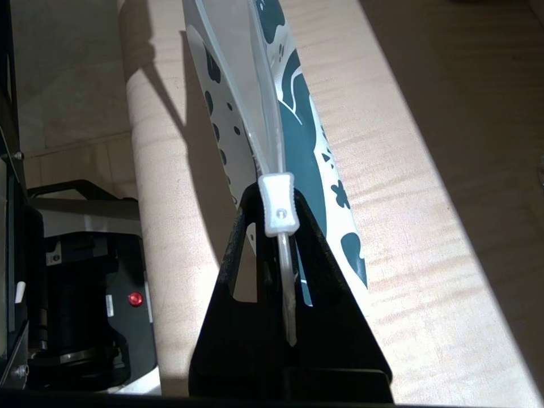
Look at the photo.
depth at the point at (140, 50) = 0.28 metres.
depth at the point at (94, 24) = 1.14 metres.
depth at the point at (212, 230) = 0.24 metres.
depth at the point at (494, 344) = 0.22 metres.
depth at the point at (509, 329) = 0.22 metres.
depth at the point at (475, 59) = 0.31 metres.
